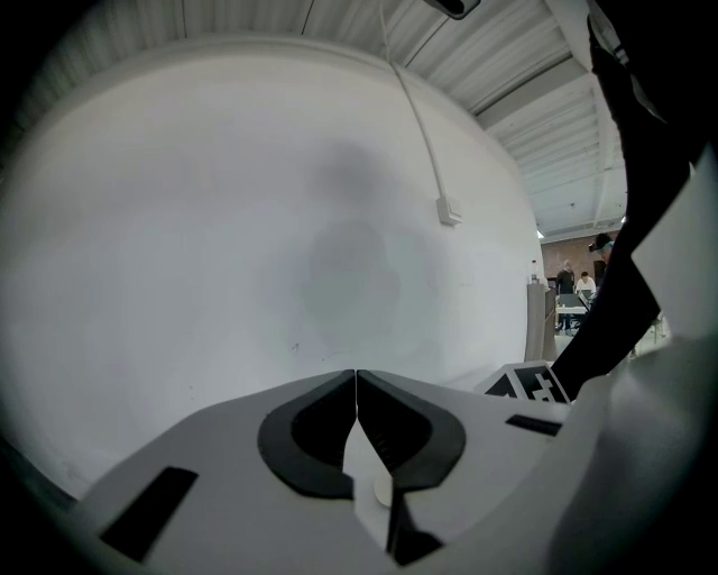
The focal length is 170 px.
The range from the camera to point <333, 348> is 13.8 inches.
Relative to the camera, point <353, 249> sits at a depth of 15.1 inches.
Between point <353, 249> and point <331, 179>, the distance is 7.4 inches.
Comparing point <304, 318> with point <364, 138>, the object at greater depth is point <364, 138>.
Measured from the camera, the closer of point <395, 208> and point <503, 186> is point <395, 208>.
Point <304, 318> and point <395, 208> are 14.5 inches apart.
